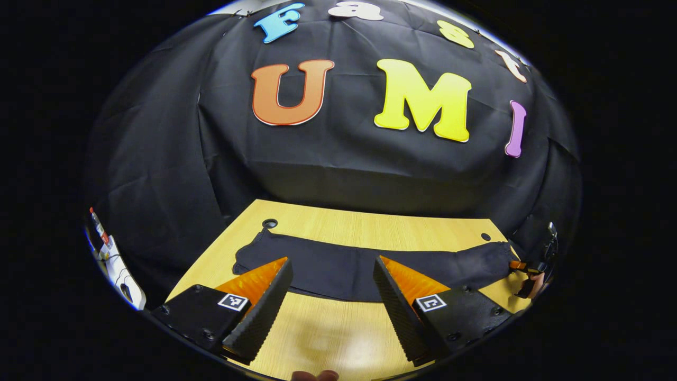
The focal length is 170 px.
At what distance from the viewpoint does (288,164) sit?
582mm

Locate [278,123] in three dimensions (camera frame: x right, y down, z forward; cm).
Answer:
(-21.0, -28.5, 52.9)

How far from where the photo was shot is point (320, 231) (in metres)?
0.52

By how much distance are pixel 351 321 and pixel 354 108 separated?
629 millimetres

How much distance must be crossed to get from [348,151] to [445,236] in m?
0.48

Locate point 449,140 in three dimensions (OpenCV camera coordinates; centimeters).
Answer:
(37.3, -20.4, 45.1)

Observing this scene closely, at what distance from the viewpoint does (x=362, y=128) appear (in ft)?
1.59

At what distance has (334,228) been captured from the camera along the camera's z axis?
0.54 meters

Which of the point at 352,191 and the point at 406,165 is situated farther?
the point at 352,191

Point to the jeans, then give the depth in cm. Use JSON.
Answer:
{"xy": [364, 266], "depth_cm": 38.2}

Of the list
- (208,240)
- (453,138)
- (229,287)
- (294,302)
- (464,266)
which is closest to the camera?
(229,287)

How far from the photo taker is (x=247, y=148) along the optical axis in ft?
1.93

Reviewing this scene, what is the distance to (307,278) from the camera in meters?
0.35

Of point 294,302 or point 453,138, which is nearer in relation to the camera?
point 294,302

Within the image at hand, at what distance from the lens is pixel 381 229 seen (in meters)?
0.54

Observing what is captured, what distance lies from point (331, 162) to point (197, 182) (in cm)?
62.0

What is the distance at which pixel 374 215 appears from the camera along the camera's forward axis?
619 mm

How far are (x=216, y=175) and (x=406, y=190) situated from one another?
822 millimetres

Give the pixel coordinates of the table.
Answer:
(328, 338)
